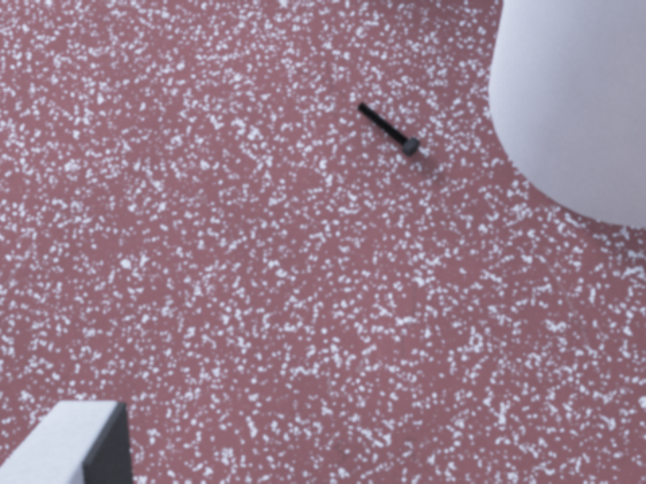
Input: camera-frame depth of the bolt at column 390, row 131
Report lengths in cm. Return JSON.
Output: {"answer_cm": 20.2}
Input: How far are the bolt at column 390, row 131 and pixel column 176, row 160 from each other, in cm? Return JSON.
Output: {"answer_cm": 6.3}
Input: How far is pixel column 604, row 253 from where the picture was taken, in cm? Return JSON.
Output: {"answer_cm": 18.8}
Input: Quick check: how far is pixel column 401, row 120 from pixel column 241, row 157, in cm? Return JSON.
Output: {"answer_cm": 4.8}
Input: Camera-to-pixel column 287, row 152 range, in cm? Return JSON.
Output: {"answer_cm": 20.8}
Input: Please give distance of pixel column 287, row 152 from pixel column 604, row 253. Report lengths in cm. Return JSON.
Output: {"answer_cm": 9.2}
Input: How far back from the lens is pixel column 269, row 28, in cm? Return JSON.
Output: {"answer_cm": 22.2}
